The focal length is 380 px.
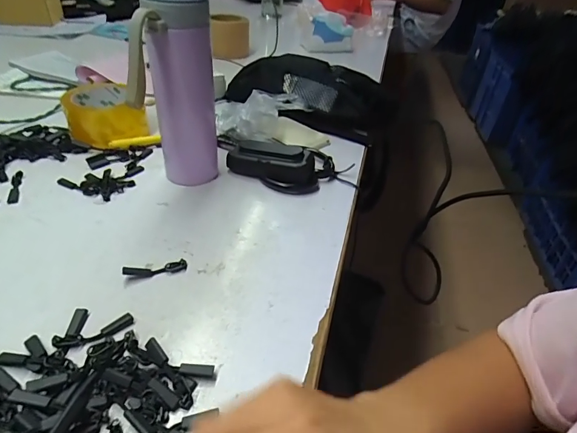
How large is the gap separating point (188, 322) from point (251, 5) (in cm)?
146.5

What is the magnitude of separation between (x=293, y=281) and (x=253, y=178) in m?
0.17

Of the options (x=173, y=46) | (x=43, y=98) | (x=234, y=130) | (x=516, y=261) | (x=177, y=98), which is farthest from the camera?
(x=516, y=261)

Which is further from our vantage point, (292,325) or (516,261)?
(516,261)

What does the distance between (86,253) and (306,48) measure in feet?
2.74

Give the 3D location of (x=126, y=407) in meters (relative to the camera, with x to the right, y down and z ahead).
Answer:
(-0.103, 0.122, 0.242)

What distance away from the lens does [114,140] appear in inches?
19.72

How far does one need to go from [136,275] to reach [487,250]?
174.6 centimetres

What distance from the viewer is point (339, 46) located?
3.247 feet

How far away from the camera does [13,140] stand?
47.2 cm

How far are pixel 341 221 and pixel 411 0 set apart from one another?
1.67m

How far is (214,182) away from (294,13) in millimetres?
1176

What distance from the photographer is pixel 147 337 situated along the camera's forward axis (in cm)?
28.9

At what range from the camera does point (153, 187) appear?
0.45 metres

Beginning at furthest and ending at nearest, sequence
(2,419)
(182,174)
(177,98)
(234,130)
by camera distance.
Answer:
1. (234,130)
2. (182,174)
3. (177,98)
4. (2,419)

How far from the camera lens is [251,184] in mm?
469

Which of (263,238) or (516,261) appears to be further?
(516,261)

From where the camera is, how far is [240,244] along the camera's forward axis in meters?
0.38

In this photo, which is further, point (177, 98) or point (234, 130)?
point (234, 130)

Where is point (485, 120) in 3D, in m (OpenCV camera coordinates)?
(1.265, -0.618, 2.428)

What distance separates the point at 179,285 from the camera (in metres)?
0.33

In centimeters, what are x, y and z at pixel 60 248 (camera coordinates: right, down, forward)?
(-21.5, 3.1, 35.6)

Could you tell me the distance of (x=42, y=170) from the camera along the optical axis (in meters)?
0.46
